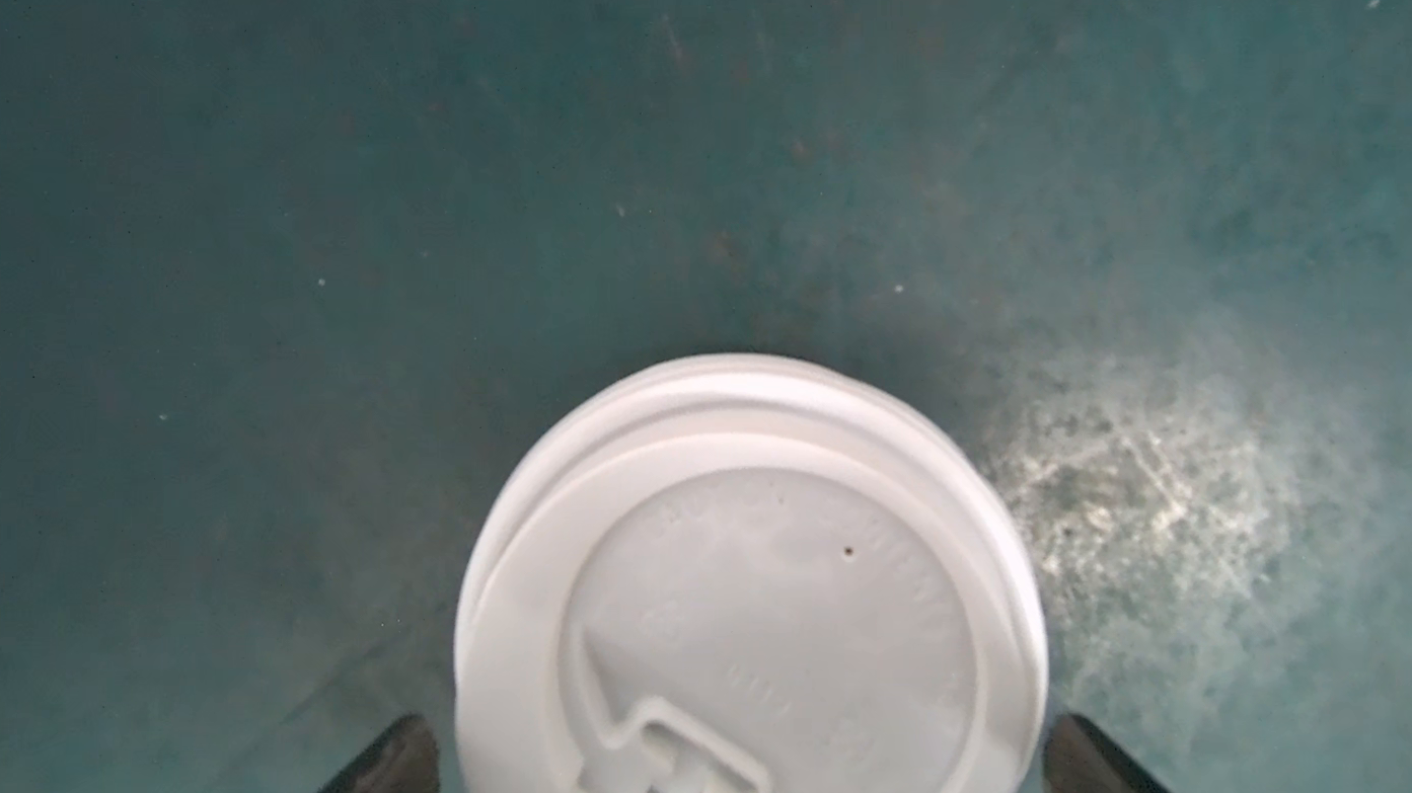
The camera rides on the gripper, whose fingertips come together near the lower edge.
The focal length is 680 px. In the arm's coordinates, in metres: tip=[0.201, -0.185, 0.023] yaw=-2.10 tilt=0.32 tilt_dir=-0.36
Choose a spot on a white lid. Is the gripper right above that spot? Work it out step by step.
White lid: pixel (750, 623)
Where the gripper would land: (739, 770)
Gap right in the picture ≈ 0.001 m
Gap up in the picture ≈ 0.022 m
Picture right, in the arm's axes = (cos(yaw), sin(yaw)) = (cos(-2.10), sin(-2.10)) = (-0.505, -0.863)
Picture up, in the arm's axes = (-sin(yaw), cos(yaw)) = (0.863, -0.505)
Move = gap right × picture right + gap up × picture up = 0.001 × (-0.505, -0.863) + 0.022 × (0.863, -0.505) = (0.018, -0.012) m
New position = tip + move = (0.201, -0.185) + (0.018, -0.012) = (0.219, -0.197) m
Distance to move = √(0.018² + (-0.012)²) = 0.022 m
Lined up (within 0.02 m)? 0.022 ≥ 0.02, so no
